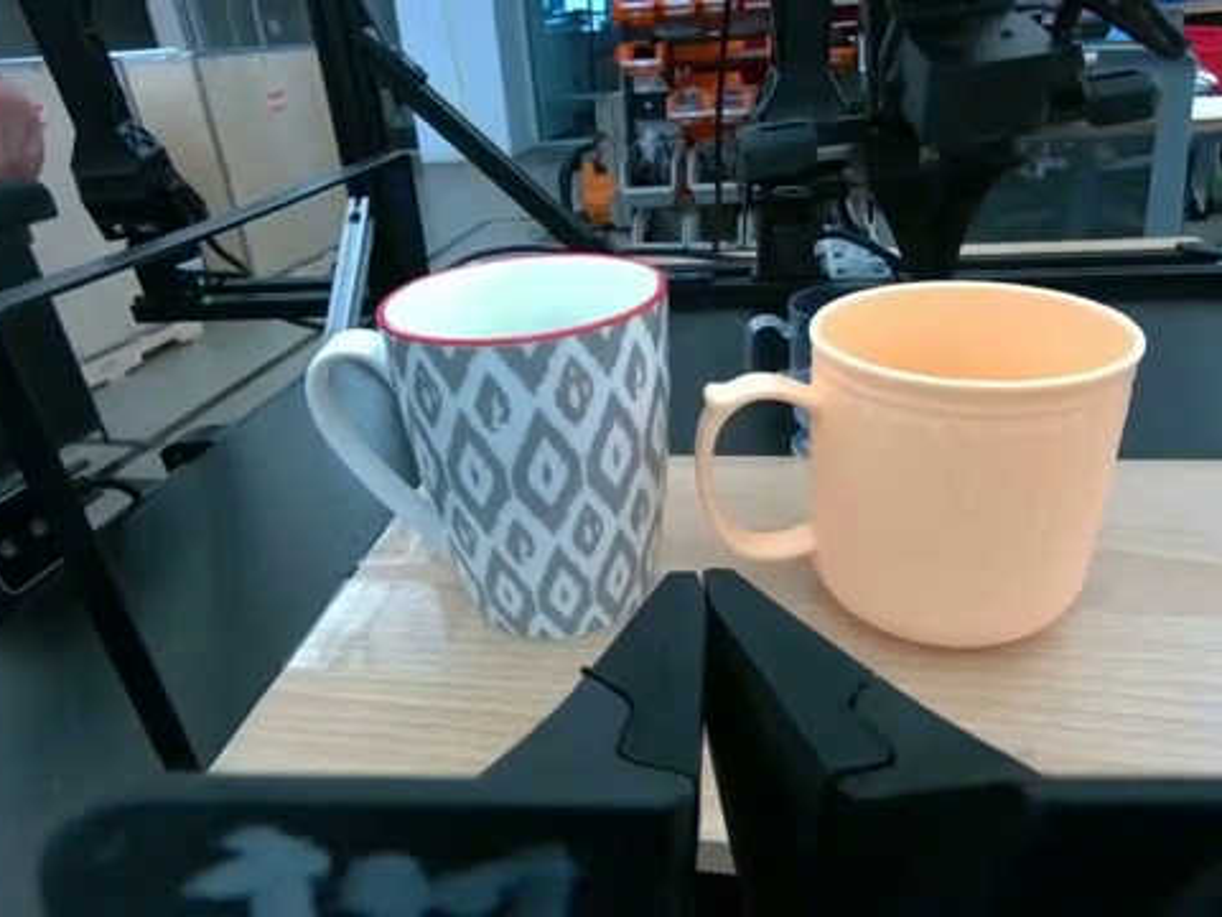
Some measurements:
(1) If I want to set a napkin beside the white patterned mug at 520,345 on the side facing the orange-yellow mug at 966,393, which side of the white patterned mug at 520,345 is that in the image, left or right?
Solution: right
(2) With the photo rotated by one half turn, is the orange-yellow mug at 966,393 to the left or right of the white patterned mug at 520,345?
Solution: left
